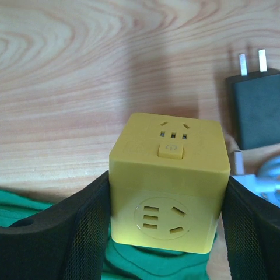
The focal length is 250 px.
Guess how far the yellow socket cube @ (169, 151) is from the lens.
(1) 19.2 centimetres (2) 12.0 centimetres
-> 2
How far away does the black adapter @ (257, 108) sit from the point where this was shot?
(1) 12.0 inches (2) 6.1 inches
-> 2
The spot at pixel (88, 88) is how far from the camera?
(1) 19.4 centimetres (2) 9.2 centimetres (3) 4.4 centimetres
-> 1
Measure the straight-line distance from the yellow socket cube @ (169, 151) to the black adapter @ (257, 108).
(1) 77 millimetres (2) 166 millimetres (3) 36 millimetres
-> 1
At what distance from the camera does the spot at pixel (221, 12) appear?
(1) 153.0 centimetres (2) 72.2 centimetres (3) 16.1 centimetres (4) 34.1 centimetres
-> 3
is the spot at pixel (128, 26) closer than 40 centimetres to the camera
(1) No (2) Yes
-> 2
